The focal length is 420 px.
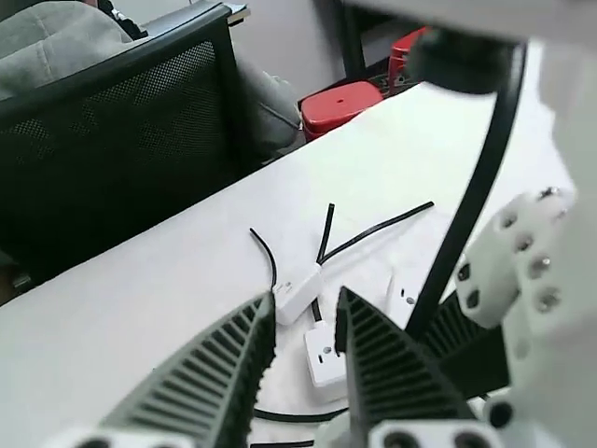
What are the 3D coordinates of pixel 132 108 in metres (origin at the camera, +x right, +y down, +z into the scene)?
(-0.183, -0.129, 0.499)

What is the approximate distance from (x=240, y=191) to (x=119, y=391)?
0.680 feet

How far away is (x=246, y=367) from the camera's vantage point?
0.094 meters

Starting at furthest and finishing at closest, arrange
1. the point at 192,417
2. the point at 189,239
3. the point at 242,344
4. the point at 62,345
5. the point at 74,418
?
the point at 189,239 → the point at 62,345 → the point at 74,418 → the point at 242,344 → the point at 192,417

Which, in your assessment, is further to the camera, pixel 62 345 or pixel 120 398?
pixel 62 345

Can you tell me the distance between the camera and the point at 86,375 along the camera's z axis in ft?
1.014

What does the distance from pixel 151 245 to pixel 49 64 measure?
0.261 metres

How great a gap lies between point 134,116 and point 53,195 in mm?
134

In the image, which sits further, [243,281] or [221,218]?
[221,218]

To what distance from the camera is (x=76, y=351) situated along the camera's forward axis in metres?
0.328

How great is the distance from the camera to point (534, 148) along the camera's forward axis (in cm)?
36.5

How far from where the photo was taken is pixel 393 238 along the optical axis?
332 mm

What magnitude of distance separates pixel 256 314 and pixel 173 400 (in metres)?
0.034

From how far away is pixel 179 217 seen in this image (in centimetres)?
41.8

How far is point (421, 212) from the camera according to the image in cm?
34.5

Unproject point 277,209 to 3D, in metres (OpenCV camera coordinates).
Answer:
(-0.010, -0.009, 0.389)

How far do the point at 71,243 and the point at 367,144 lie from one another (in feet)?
1.282

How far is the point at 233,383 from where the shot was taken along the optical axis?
0.290ft

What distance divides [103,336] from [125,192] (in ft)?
0.848

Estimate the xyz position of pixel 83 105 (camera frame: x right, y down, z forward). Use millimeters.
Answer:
(-225, -125, 467)

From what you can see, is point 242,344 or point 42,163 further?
point 42,163

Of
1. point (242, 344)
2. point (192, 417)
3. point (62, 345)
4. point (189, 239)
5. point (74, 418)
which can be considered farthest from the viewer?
point (189, 239)

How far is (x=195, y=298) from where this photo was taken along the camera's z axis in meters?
0.336
